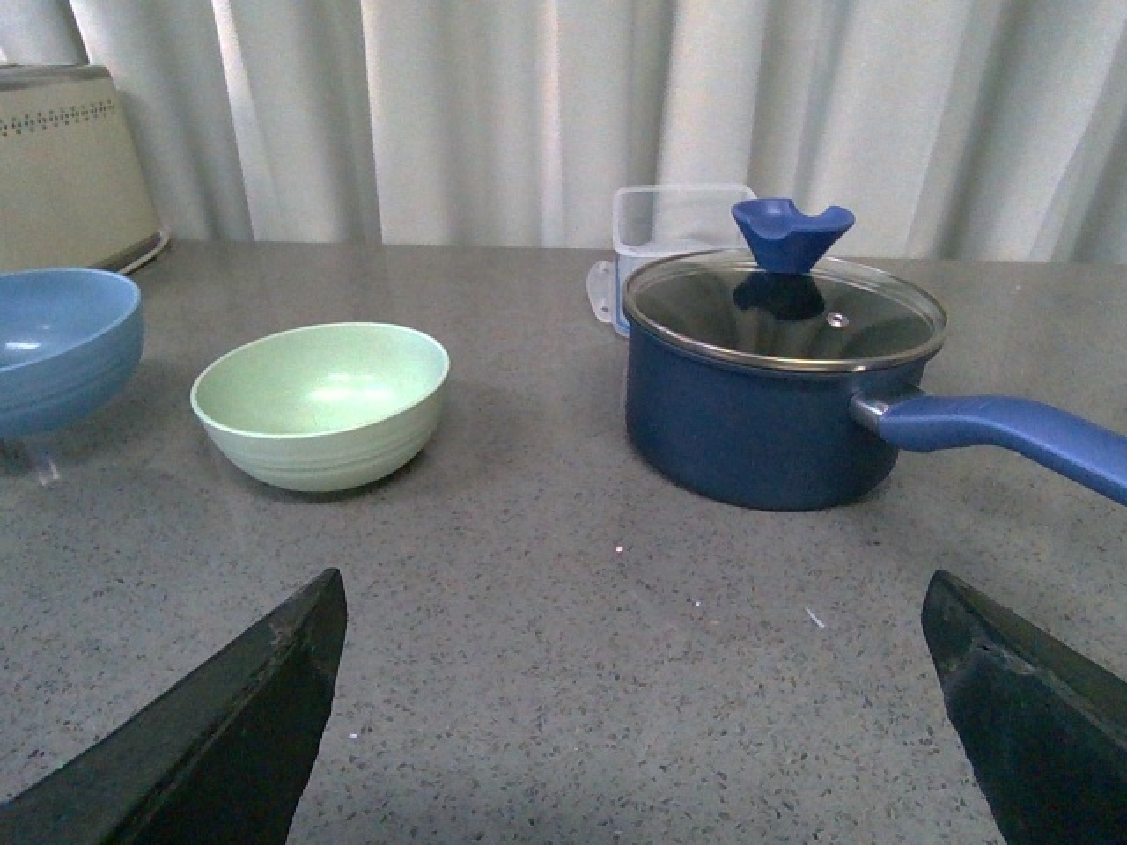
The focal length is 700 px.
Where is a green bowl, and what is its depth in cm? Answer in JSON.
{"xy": [319, 409], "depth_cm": 44.0}
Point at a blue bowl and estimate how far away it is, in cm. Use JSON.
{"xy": [83, 360], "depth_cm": 35.1}
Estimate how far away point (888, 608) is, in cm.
31.2
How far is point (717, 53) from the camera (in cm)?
65.9
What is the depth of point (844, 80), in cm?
67.3
